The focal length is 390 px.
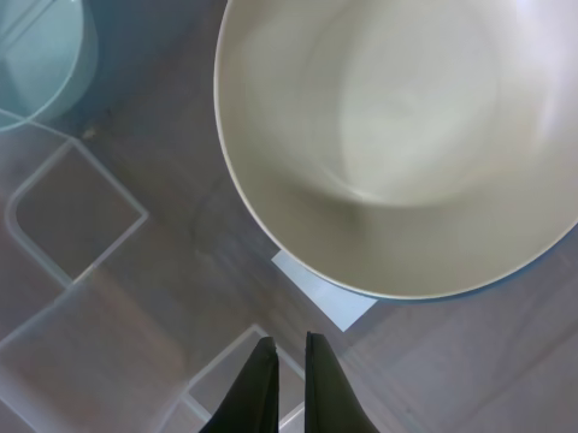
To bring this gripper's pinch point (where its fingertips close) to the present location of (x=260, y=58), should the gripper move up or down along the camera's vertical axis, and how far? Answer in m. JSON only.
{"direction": "up", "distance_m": 0.117}

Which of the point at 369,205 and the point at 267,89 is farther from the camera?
the point at 369,205

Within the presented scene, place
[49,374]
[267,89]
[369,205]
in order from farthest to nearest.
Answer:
[49,374]
[369,205]
[267,89]

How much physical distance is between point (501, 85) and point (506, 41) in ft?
0.087

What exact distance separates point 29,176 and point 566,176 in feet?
1.077

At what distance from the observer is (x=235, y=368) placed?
275 mm

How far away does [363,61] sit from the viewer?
0.242 meters

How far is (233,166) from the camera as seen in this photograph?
18.2cm

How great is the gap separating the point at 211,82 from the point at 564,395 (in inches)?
13.08

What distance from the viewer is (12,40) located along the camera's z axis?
0.246 metres

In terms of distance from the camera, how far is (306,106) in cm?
23.6

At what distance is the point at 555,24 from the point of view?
21.2 cm

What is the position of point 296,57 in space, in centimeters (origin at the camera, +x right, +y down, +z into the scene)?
(0.4, -9.1, 22.2)

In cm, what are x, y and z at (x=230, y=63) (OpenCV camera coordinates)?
(-2.8, -7.3, 18.4)

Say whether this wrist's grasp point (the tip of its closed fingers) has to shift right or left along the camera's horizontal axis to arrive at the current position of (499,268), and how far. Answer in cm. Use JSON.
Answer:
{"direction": "right", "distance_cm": 11.3}

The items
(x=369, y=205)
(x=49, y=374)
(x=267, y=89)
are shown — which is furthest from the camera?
(x=49, y=374)

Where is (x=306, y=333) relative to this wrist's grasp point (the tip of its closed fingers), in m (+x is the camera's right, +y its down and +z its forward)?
(0.014, 0.048, 0.179)

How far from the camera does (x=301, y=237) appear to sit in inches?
8.14

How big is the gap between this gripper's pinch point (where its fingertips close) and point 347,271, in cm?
12.0

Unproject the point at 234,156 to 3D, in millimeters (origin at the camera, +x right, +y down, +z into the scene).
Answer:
(-26, -28, 184)

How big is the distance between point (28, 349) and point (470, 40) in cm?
36.1

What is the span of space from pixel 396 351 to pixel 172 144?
8.29 inches

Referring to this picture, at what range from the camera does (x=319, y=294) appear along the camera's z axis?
0.887 feet

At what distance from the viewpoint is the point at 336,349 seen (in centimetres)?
27.5

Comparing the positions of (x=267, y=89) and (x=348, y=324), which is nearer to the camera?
(x=267, y=89)

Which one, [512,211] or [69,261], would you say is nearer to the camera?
[512,211]

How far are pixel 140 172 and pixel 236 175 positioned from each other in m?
0.106
